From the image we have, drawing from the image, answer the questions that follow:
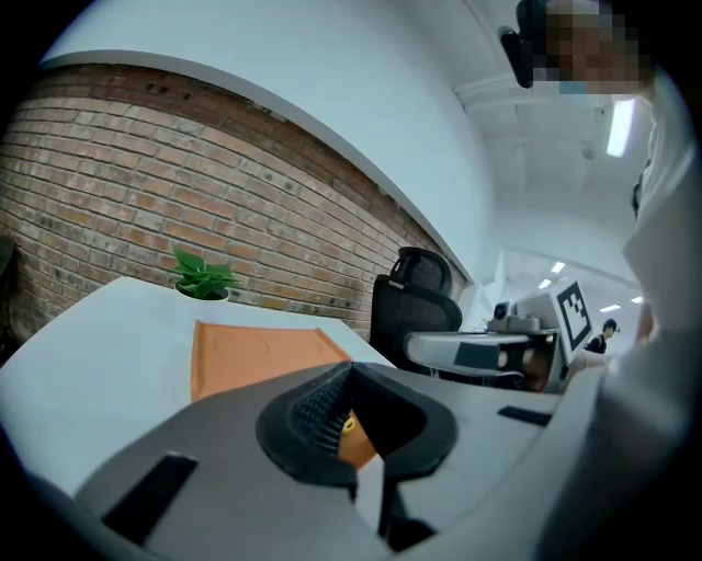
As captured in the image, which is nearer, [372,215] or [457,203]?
[372,215]

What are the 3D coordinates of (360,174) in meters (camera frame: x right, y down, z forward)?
(0.040, -0.544, 0.762)

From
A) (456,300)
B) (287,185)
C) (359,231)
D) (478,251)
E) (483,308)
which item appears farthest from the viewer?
(483,308)

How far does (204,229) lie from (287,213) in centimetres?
32.3

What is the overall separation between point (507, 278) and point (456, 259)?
19.370 feet

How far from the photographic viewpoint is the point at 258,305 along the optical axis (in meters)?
0.650

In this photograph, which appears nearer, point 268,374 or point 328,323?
point 268,374

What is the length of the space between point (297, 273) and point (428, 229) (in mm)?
949

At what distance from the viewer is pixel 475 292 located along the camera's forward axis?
2128mm

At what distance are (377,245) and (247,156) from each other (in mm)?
782

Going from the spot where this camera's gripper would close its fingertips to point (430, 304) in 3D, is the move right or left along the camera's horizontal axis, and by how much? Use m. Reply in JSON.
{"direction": "right", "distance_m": 0.265}

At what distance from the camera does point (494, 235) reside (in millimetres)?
2069

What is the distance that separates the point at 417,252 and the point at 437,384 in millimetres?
633

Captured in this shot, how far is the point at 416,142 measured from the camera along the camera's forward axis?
0.752 meters

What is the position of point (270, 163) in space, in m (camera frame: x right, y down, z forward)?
(-0.317, -0.454, 0.524)

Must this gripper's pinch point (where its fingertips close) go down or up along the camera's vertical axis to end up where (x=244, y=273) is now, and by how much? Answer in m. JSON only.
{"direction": "up", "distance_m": 0.083}

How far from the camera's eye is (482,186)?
1.545 meters

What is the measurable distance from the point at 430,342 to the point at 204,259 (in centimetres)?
71.7

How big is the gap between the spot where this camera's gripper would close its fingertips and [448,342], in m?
0.074

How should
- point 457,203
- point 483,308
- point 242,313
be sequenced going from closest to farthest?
point 242,313 < point 457,203 < point 483,308

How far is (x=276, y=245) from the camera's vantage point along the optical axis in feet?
2.082

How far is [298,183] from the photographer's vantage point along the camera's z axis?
0.611 m

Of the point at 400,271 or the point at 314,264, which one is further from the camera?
the point at 314,264

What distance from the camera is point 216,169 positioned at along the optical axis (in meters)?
0.422

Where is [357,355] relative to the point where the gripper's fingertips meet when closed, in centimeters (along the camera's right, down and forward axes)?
(0.6, 17.6, 37.1)

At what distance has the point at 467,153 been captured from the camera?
116.9 cm

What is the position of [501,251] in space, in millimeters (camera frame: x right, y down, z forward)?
(2219, -438, 1956)
